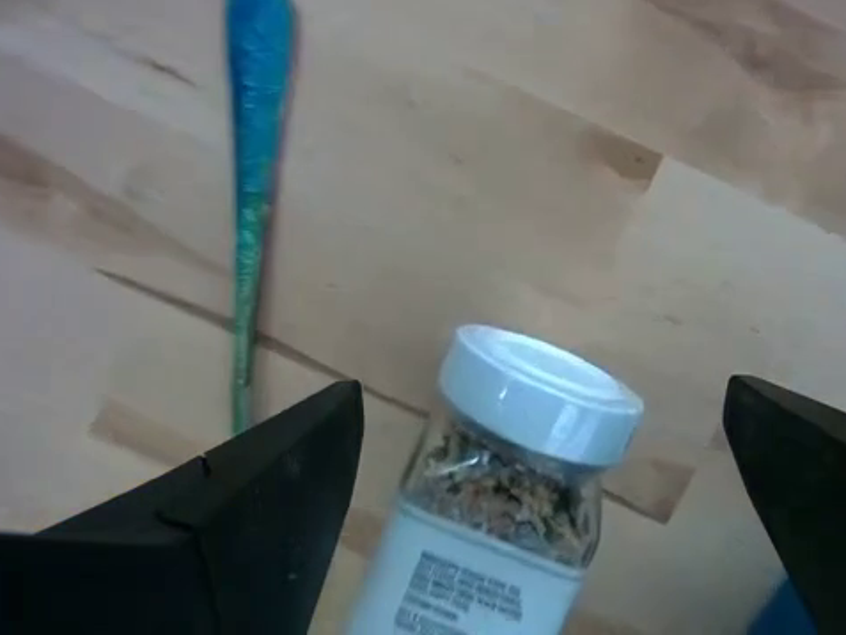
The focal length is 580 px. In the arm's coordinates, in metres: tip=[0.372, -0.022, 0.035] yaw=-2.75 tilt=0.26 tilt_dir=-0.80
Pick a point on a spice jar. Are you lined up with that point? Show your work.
Spice jar: at (492, 534)
Spot straight below the gripper: (558, 404)
Error right in the picture ≈ -0.013 m
Error up in the picture ≈ -0.025 m
Picture right, in the arm's axes = (cos(yaw), sin(yaw)) = (cos(-2.75), sin(-2.75)) = (-0.924, -0.382)
Picture up, in the arm's axes = (-sin(yaw), cos(yaw)) = (0.382, -0.924)
Move = error right × picture right + error up × picture up = -0.013 × (-0.924, -0.382) + (-0.025) × (0.382, -0.924) = (0.002, 0.028) m
Target = tip + move = (0.372, -0.022) + (0.002, 0.028) = (0.374, 0.006) m
Length of the move = √(0.002² + 0.028²) = 0.028 m
Lined up (within 0.02 m)? 0.028 ≥ 0.02, so no
